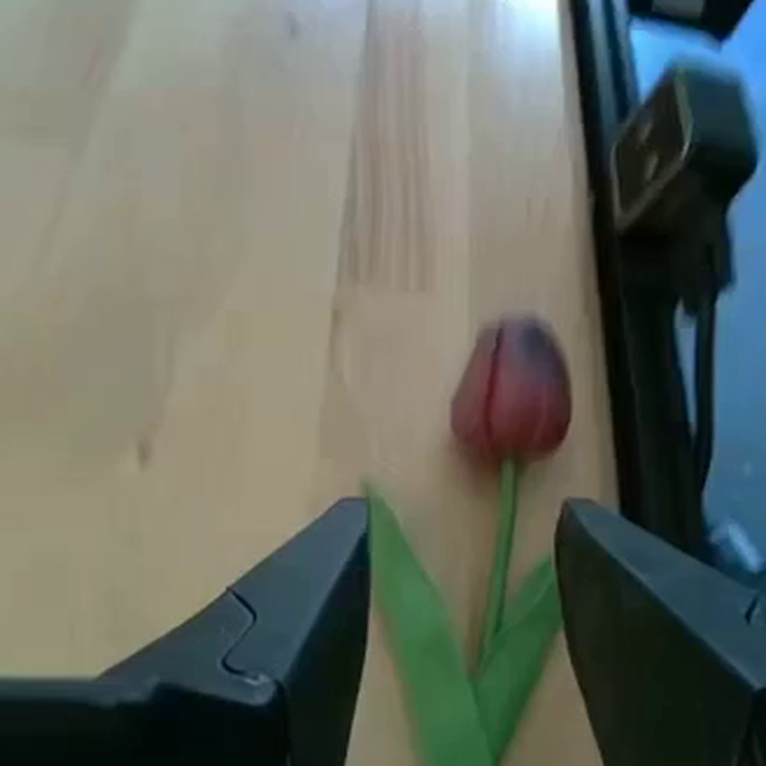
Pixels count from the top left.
Question: Which way should the end effector shift to line up with the red tulip seen at (513, 396), left or right? Return JSON.
Answer: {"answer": "right"}

Question: how much further does the gripper need to advance to be level with the red tulip seen at (513, 396)
(in centimeters) Return JSON.
Answer: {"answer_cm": 11.5}

